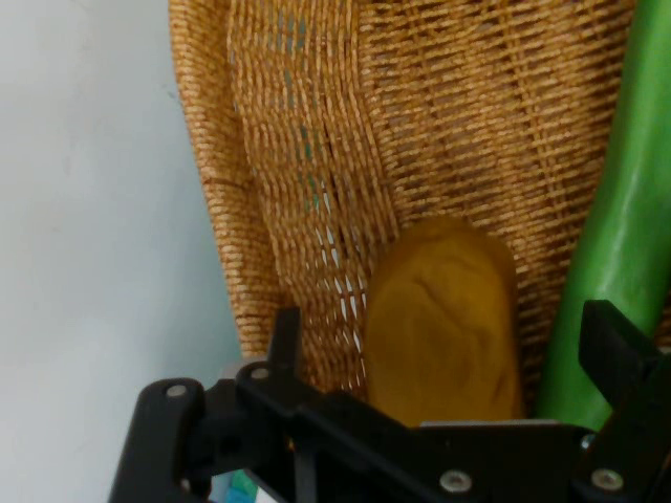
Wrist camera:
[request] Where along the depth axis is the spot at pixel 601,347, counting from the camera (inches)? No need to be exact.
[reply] approximately 7in
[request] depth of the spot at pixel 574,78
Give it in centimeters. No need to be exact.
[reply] approximately 23cm
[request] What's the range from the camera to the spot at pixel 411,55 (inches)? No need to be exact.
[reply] approximately 10in
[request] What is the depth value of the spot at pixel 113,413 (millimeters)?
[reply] approximately 399mm
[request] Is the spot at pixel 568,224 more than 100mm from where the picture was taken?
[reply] yes
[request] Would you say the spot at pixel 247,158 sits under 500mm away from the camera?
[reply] yes
